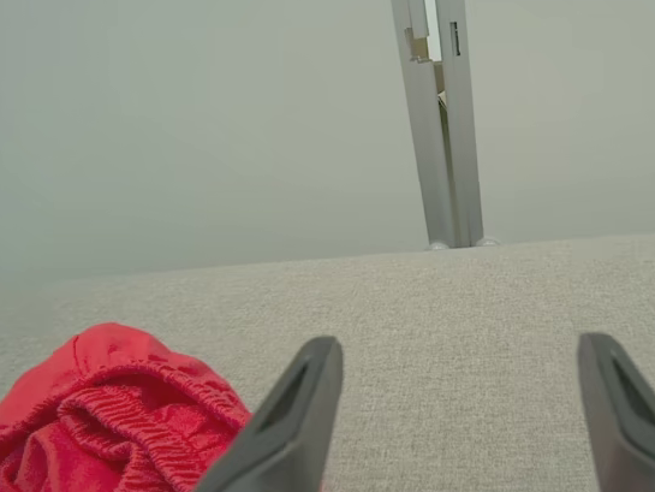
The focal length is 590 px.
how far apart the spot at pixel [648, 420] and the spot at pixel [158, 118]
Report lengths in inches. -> about 30.8 inches
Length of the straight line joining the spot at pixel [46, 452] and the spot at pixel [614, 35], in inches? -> about 25.0 inches
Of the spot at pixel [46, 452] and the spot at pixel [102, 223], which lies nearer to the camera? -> the spot at pixel [46, 452]
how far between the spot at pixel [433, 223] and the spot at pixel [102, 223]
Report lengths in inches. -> about 18.0 inches
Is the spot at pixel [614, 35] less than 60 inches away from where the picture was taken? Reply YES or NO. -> YES
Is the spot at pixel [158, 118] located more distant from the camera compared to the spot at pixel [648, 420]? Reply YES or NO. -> YES
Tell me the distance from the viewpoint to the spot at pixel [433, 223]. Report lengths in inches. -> about 30.1 inches
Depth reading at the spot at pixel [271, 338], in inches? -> about 14.9 inches
